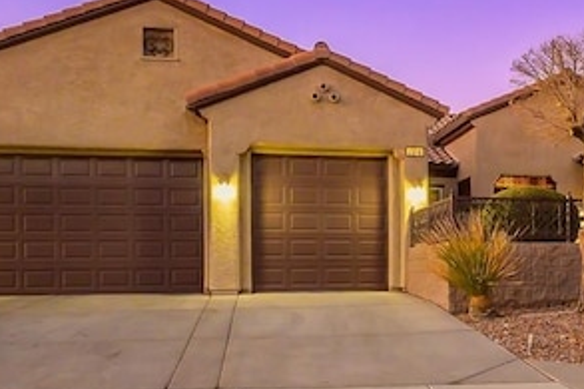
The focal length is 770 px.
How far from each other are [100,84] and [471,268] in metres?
8.48

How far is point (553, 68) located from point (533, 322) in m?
4.02

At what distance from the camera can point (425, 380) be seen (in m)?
8.04

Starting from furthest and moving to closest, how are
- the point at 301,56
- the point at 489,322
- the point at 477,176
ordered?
the point at 477,176
the point at 301,56
the point at 489,322

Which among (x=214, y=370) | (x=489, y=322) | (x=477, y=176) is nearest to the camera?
(x=214, y=370)

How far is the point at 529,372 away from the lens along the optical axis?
27.2ft

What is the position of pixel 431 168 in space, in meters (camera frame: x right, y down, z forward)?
(3.78, -0.70, 20.38)

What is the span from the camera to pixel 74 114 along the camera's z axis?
15607 millimetres

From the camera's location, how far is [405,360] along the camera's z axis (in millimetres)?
8958

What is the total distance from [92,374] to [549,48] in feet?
26.8

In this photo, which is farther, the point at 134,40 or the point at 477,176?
the point at 477,176

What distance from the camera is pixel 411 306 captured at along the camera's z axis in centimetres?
1287

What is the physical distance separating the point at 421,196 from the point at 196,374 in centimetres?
774

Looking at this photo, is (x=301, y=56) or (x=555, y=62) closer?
(x=555, y=62)

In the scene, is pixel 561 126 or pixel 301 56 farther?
pixel 301 56

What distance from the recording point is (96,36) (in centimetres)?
1595

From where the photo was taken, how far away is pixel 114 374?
8.58m

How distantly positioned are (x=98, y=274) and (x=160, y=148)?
8.99 feet

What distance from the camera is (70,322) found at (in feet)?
39.0

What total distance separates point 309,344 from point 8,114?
341 inches

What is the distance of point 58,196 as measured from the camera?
15569mm

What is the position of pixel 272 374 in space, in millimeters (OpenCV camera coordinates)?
(-207, 1980, 8449)

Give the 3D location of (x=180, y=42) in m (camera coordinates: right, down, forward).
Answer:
(-2.23, -3.08, 16.12)
